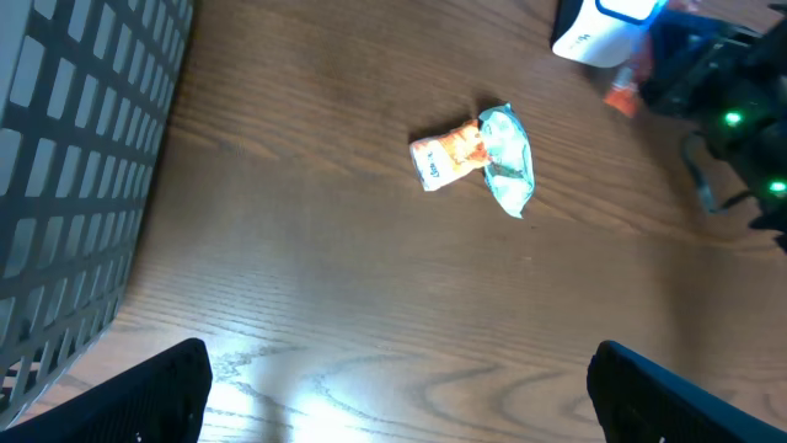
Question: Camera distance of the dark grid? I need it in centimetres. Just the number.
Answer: 21.8

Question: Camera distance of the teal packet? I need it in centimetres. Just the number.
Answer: 41.4

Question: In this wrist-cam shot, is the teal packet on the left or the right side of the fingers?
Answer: right

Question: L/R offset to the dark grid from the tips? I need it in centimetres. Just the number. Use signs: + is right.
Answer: -18.4

